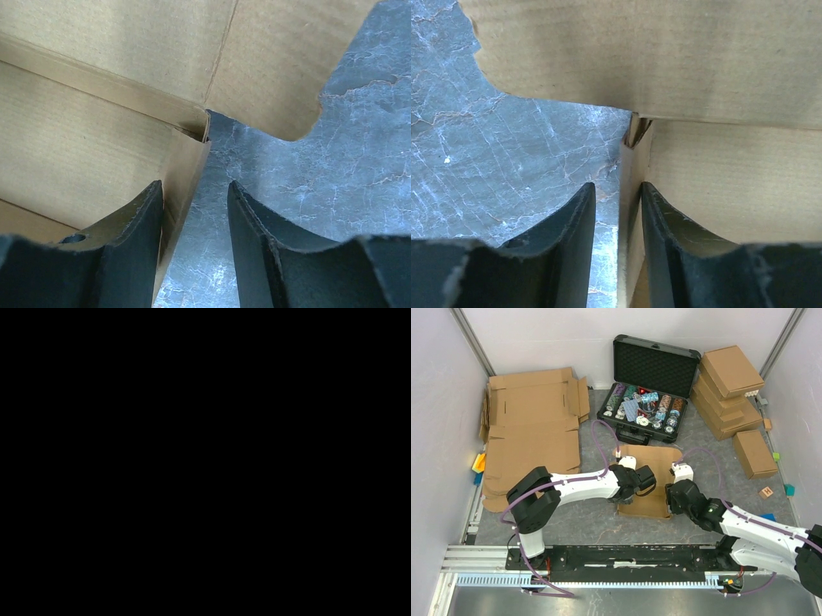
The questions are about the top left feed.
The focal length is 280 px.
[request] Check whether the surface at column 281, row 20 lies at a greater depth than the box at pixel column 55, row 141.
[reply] nope
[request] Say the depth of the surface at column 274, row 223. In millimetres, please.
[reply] Its depth is about 88 mm.
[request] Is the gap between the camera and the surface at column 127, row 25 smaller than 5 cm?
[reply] nope
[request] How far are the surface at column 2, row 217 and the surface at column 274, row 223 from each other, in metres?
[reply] 0.170 m or so.
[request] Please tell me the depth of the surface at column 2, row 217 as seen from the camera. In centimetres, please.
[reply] About 16.9 cm from the camera.
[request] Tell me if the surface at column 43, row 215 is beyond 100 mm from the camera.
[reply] yep
